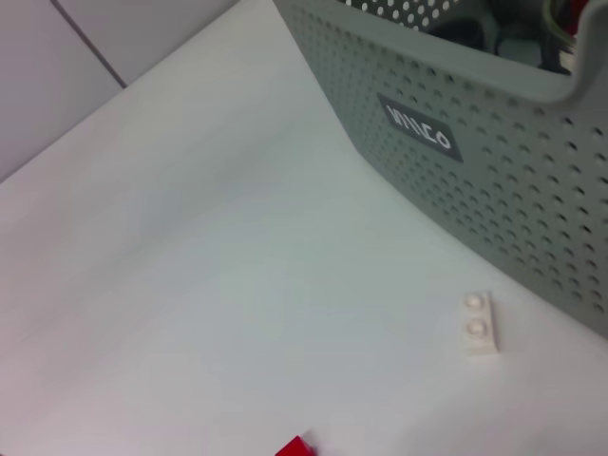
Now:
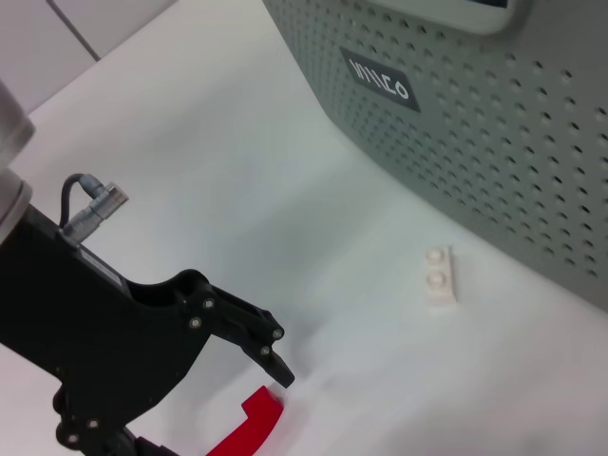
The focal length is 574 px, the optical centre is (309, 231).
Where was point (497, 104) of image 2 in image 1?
[549, 163]
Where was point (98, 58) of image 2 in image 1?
[124, 85]
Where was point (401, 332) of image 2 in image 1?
[440, 383]
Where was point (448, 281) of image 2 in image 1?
[490, 330]
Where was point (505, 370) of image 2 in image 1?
[552, 429]
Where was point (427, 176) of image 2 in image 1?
[465, 221]
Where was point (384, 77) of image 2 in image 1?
[424, 126]
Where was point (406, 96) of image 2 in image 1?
[447, 146]
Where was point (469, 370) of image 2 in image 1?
[514, 427]
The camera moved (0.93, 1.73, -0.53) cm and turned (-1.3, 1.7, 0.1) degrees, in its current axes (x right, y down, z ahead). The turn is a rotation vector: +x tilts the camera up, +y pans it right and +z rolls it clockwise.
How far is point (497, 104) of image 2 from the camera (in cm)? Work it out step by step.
Same point in image 1: (549, 163)
Lens distortion: small
Corrected for the turn = (549, 163) rotated by (1.3, -1.7, -0.1) degrees = (530, 150)
Parallax in y = 150 − 104 = 46 px
Pixels from centre = 150 − 231 = -81 px
Depth = (focal length × move down − pixels from centre × move ahead) / parallax = (574 × 1.73 − (-81) × (-0.53)) / 46 = (993.02 − 42.93) / 46 = 950.09 / 46 = 20.7 cm
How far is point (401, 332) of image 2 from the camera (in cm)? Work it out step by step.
Same point in image 1: (440, 383)
Lens distortion: small
Corrected for the turn = (440, 383) rotated by (1.3, -1.7, -0.1) degrees = (422, 368)
Parallax in y = 368 − 332 = 36 px
Pixels from centre = 368 − 231 = 137 px
Depth = (focal length × move down − pixels from centre × move ahead) / parallax = (574 × 1.73 − 137 × (-0.53)) / 36 = (993.02 − (-72.61)) / 36 = 1065.63 / 36 = 29.6 cm
